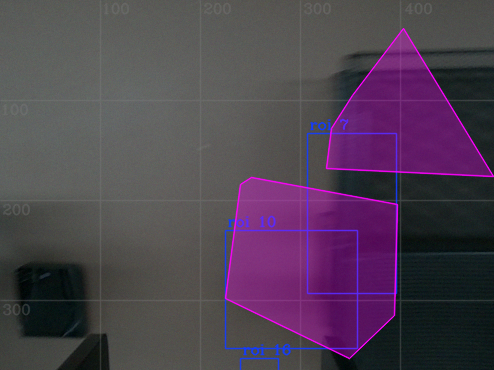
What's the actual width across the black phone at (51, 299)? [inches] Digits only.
3.0
